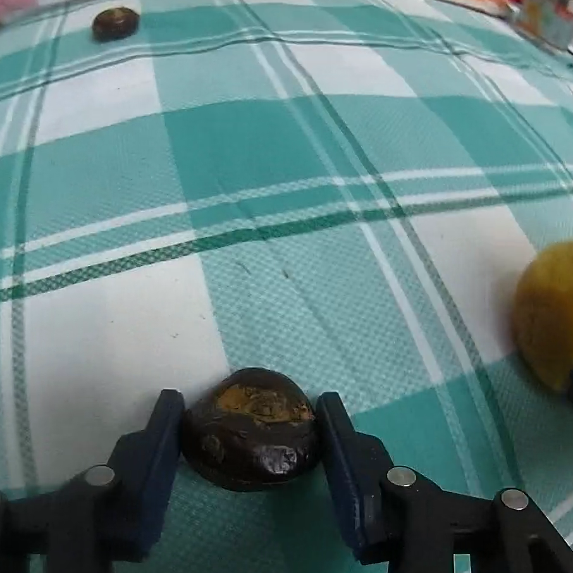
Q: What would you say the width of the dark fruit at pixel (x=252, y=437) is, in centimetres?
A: 3.9 centimetres, roughly.
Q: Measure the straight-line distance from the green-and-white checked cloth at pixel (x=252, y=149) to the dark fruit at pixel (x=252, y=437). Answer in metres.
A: 0.140 metres or so.
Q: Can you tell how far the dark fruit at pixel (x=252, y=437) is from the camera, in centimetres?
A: About 9.8 centimetres from the camera.
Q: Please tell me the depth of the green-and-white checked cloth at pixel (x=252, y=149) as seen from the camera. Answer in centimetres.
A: I'd estimate 18.4 centimetres.
